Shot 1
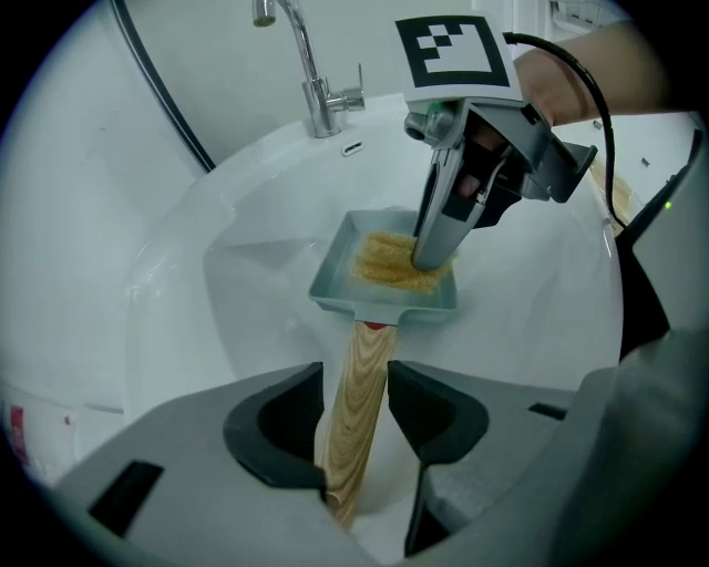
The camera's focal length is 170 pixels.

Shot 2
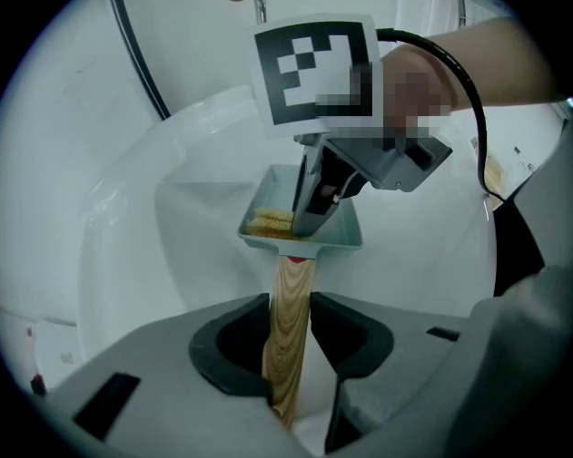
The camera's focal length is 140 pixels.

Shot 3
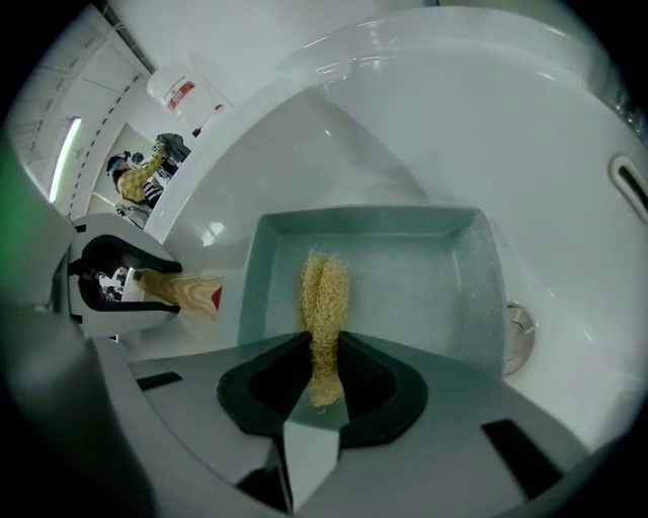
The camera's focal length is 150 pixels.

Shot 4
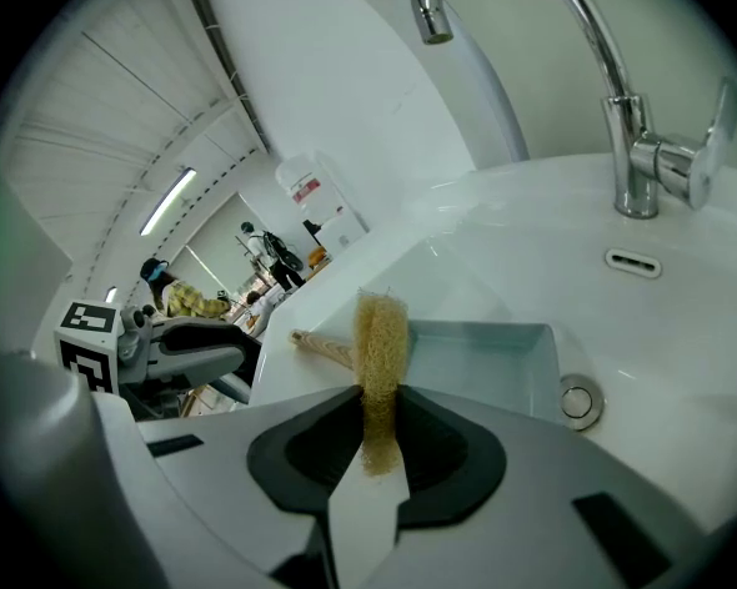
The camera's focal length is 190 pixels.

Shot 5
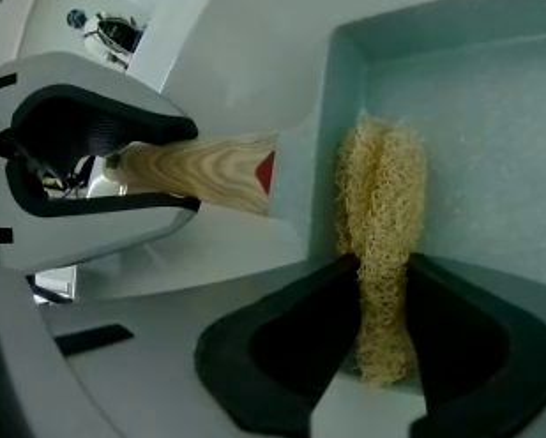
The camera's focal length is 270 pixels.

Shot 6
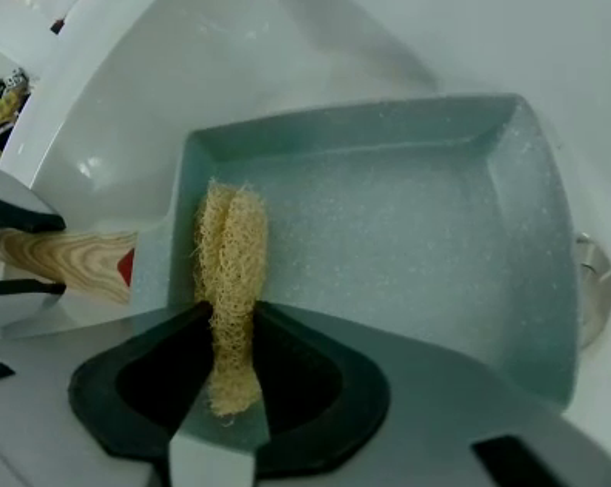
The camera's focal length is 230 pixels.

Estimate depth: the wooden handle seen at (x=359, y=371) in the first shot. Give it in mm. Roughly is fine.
about 108 mm

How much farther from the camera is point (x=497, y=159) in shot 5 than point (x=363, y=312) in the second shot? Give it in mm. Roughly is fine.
27 mm

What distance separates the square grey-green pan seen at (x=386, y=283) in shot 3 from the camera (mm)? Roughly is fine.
about 124 mm

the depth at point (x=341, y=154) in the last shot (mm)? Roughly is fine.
about 132 mm

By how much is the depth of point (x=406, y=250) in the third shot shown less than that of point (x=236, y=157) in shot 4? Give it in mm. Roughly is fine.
2601 mm

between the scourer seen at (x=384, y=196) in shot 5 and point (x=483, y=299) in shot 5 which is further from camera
the scourer seen at (x=384, y=196) in shot 5

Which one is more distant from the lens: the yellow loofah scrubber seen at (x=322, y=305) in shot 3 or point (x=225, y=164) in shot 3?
point (x=225, y=164) in shot 3

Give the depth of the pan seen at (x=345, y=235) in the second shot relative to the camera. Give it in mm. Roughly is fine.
about 225 mm

